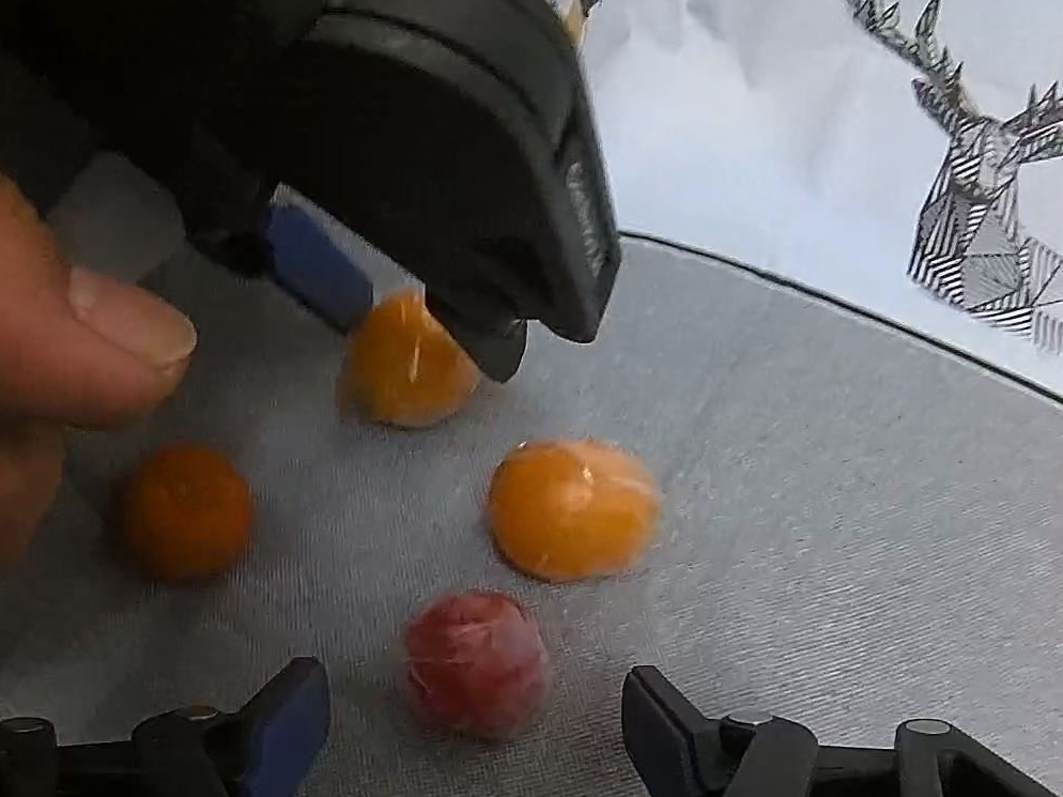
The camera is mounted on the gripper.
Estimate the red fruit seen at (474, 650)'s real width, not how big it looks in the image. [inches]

1.2 inches

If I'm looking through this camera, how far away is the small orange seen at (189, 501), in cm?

19.8 centimeters

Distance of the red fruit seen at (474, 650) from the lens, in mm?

163 millimeters

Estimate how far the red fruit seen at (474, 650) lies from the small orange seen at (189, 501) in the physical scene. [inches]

3.4 inches

